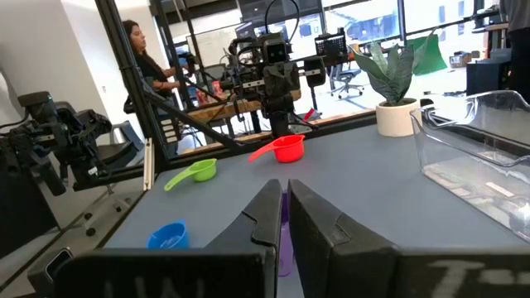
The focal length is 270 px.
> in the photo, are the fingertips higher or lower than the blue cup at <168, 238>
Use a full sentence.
The fingertips are higher in the photo.
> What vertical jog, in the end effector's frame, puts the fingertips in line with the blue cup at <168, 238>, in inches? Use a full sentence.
For the arm to point straight at the blue cup at <168, 238>, its up/down shift in the end effector's frame is 8 in down.
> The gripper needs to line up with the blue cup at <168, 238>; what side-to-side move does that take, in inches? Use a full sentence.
The left-right offset of the blue cup at <168, 238> with respect to the end effector is 6 in to the left.
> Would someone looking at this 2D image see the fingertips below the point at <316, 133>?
Yes.
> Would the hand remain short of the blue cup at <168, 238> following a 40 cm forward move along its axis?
no
